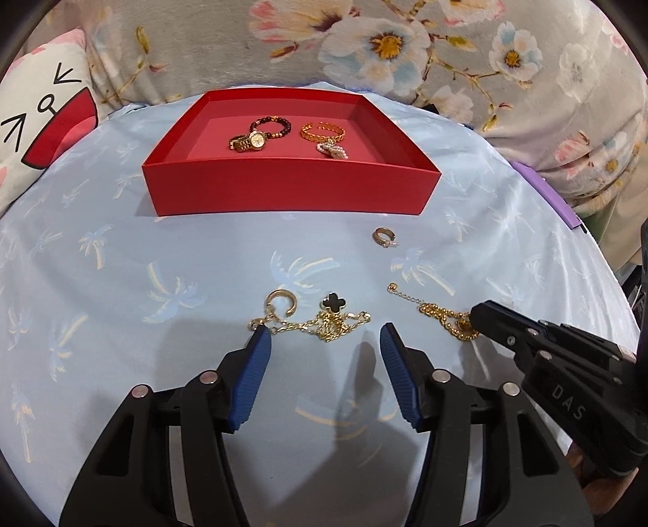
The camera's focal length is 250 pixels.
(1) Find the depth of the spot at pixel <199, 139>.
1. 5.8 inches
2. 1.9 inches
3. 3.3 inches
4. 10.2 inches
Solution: 4
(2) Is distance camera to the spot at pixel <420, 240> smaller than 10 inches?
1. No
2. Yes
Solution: 2
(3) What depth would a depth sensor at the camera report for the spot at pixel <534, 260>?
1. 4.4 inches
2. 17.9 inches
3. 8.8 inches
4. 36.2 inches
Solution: 3
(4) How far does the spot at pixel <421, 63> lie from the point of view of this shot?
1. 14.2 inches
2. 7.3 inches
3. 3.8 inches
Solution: 1
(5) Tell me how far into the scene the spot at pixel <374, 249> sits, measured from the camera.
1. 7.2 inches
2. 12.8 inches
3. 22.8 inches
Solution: 1
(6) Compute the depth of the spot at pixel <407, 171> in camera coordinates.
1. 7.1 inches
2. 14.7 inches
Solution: 1
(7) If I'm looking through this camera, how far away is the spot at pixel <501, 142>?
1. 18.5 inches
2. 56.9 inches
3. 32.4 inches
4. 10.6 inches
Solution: 1
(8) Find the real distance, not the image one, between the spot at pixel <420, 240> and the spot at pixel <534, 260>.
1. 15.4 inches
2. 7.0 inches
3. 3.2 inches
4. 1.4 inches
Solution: 2
